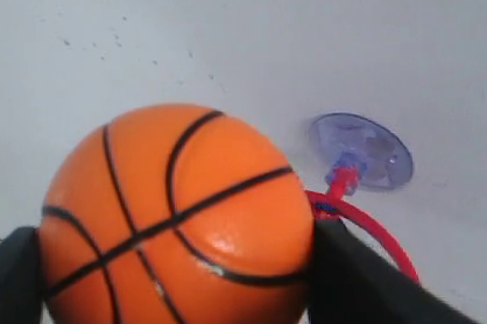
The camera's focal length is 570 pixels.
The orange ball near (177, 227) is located 1.0 inches from the end effector's fingertips.
